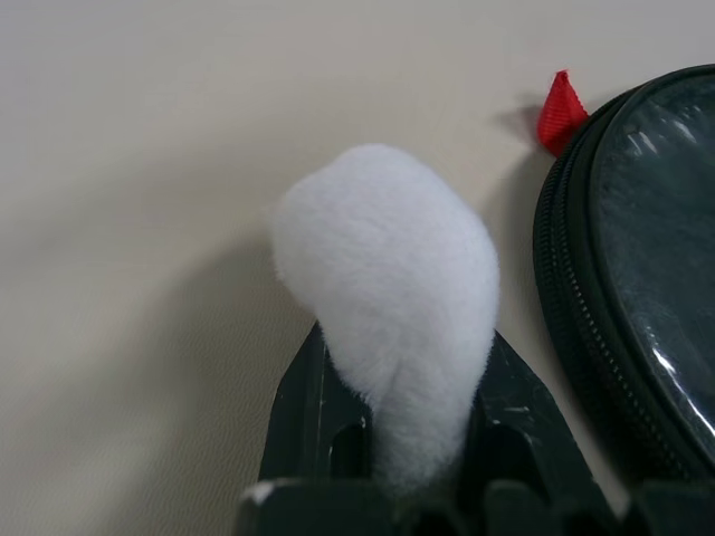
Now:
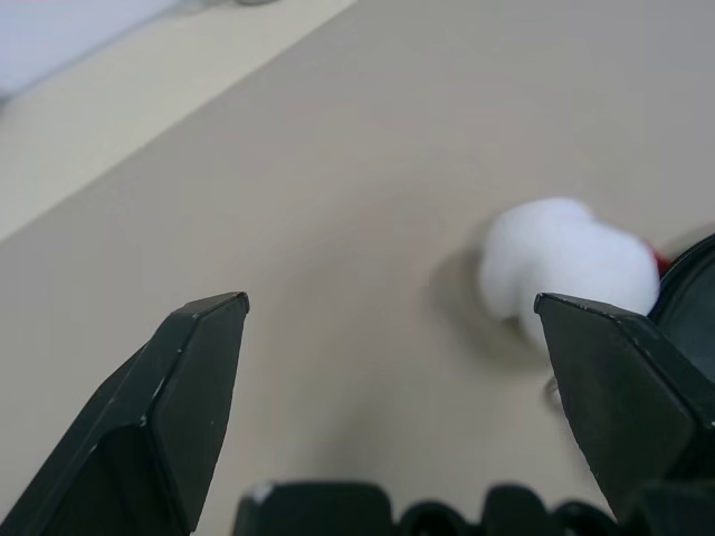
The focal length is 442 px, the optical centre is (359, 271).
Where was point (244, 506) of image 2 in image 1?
on the gripper
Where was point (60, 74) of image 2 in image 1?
out of view
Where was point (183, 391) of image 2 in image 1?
on the gripper
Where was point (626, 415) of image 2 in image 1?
on the gripper
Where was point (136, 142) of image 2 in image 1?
out of view
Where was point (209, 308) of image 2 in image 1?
on the gripper
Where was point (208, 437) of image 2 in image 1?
on the gripper
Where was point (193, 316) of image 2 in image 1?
on the gripper
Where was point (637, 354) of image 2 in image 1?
on the gripper
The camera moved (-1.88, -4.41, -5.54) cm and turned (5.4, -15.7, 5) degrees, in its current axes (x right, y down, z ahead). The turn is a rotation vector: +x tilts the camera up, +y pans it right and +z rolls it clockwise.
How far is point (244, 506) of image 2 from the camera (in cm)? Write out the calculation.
Match in image 1: it moves with the camera, so can't triangulate
Depth ≈ 5.2 cm
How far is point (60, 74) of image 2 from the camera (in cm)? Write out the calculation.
Match in image 1: out of view, so can't triangulate
Depth ≈ 46.8 cm
